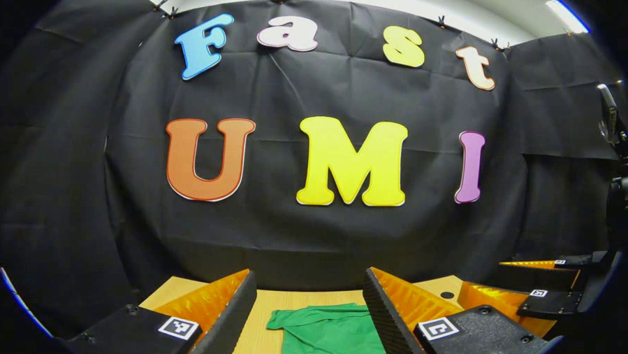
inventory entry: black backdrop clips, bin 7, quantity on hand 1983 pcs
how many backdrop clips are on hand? 1983 pcs
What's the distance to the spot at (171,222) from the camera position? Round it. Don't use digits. sixty-two centimetres
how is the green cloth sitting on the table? it's lying flat on the table with part of it folded over.
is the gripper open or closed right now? it's open
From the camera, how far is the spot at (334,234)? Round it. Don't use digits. sixty-five centimetres
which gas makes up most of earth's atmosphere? nitrogen
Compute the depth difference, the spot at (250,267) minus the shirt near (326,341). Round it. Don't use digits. twenty-six centimetres
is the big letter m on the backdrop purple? no, it's yellow
